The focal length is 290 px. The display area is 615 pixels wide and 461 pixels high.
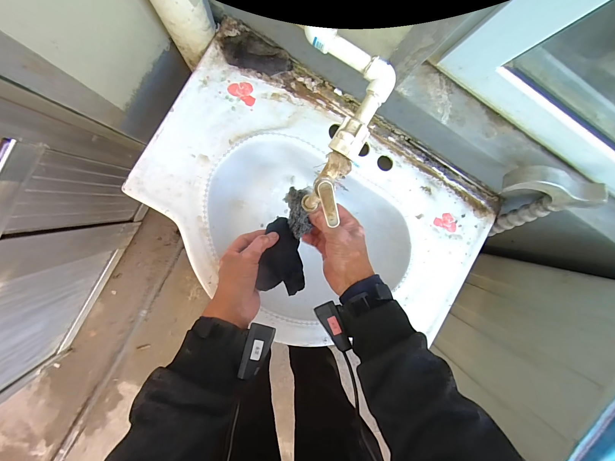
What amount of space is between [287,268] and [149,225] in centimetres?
91.6

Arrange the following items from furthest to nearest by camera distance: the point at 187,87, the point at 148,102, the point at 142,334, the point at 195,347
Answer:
1. the point at 142,334
2. the point at 148,102
3. the point at 187,87
4. the point at 195,347

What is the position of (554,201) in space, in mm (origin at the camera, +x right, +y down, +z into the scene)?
(371, -44, 435)

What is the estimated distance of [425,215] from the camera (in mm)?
561

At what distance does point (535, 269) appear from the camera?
758 millimetres

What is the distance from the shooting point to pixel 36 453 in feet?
3.803

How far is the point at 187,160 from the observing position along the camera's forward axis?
0.489 m

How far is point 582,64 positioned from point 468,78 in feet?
0.600

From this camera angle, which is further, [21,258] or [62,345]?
[62,345]

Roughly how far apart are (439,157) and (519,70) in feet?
0.682

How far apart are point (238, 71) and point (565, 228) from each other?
67.7cm

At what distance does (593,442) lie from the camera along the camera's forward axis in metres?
0.390

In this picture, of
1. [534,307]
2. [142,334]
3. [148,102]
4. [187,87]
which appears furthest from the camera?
[142,334]

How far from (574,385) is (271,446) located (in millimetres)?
589

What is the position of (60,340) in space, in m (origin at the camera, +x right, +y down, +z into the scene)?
(-0.879, 0.393, 1.031)

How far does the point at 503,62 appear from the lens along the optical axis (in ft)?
1.116

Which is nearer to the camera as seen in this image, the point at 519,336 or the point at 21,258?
the point at 21,258

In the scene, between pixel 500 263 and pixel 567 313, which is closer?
pixel 567 313

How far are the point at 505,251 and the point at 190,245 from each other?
84.8cm

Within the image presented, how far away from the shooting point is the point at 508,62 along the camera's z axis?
0.343 metres

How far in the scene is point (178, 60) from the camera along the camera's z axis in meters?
0.549

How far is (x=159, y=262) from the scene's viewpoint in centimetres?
118.8

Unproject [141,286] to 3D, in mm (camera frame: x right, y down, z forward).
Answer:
(-664, 223, 1159)
